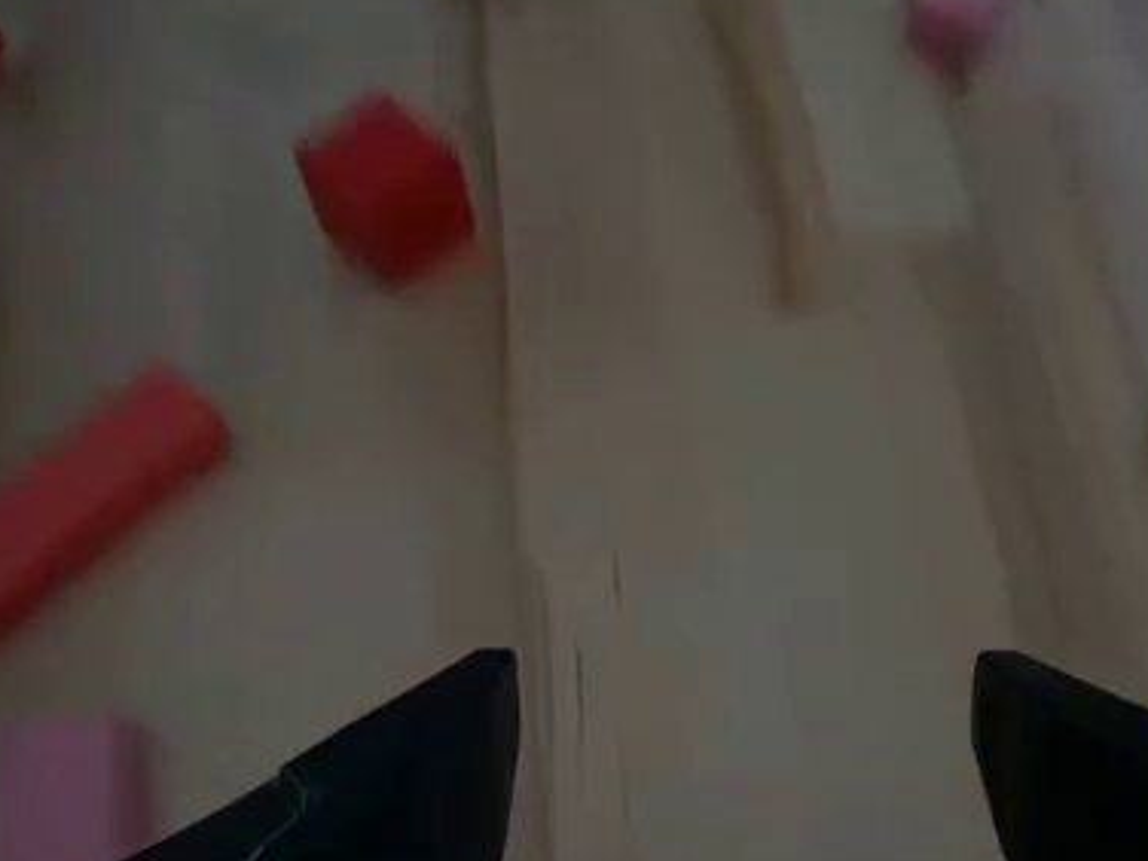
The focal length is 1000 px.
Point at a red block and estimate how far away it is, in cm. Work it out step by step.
Pixel: (35, 529)
Edge pixels: (24, 471), (93, 557)
Span in pixels = √((93 − 24)² + (557 − 471)²) = 110 px
Physical span ≈ 2.4 cm
Depth = focal length × physical span ÷ span in pixels = 1000 × 2.4 ÷ 110 = 21.8 cm
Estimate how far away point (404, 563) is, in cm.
23.0
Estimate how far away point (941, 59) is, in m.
0.311
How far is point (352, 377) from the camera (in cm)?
25.0
